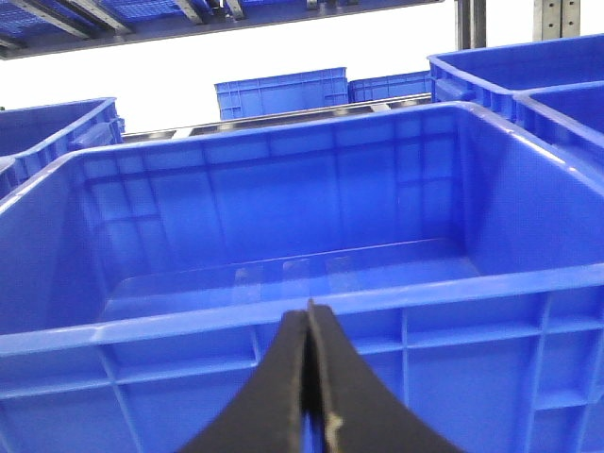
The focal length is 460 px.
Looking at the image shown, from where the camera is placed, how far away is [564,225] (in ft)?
1.030

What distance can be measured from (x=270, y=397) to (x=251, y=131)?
1.414 feet

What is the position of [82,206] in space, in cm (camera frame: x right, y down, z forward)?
(-22.6, -1.0, 48.9)

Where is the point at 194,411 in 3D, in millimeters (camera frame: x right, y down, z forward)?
(-52, 98, 235)

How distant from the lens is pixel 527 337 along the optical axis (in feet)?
0.718

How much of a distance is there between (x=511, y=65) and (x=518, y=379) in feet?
2.299

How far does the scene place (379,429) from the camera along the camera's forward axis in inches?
2.59

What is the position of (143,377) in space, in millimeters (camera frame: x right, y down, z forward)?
(-72, 76, 218)

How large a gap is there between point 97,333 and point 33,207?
245 millimetres

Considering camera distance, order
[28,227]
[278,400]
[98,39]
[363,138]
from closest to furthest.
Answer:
[278,400]
[28,227]
[363,138]
[98,39]

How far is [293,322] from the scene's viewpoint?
0.103 metres

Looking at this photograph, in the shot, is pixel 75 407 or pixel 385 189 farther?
pixel 385 189

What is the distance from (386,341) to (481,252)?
0.290 meters

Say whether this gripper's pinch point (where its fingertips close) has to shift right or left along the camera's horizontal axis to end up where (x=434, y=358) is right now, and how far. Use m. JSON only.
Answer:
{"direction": "right", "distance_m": 0.062}

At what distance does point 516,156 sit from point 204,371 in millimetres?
293

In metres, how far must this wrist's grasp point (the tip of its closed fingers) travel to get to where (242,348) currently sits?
0.111

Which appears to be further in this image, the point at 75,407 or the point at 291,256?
the point at 291,256

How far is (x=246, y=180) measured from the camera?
50.7 centimetres

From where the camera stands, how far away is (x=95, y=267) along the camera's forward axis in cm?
50.1

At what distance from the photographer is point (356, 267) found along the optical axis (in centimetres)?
51.8

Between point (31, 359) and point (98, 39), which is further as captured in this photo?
point (98, 39)

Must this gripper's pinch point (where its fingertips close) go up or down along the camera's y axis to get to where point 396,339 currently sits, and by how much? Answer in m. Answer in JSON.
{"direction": "down", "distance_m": 0.026}

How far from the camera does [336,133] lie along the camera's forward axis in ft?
1.606

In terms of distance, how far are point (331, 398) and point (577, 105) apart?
1.723 ft

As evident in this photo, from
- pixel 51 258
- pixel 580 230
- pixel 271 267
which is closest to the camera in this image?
pixel 580 230

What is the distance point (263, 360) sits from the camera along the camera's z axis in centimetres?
8.8

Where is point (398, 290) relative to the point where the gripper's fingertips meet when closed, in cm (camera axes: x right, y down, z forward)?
(4.2, 0.2, 9.4)
